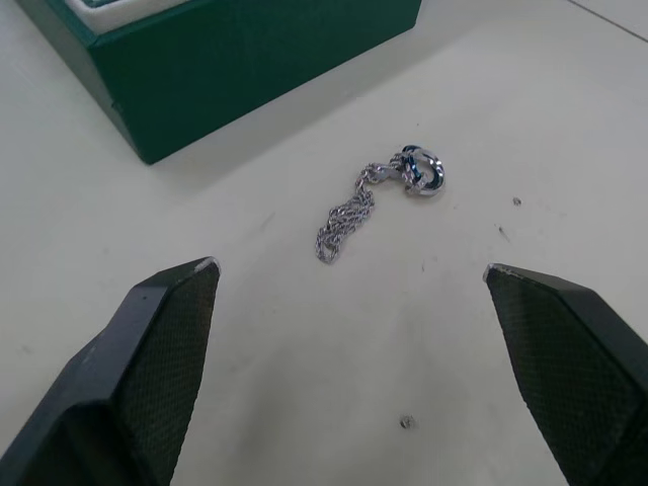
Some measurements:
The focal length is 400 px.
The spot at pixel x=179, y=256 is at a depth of 143 millimetres.
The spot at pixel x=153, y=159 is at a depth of 162 millimetres.
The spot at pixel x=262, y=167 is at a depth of 165 millimetres.
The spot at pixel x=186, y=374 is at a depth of 79 millimetres.
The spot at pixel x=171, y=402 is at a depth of 70 millimetres.
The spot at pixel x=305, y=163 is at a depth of 167 millimetres.
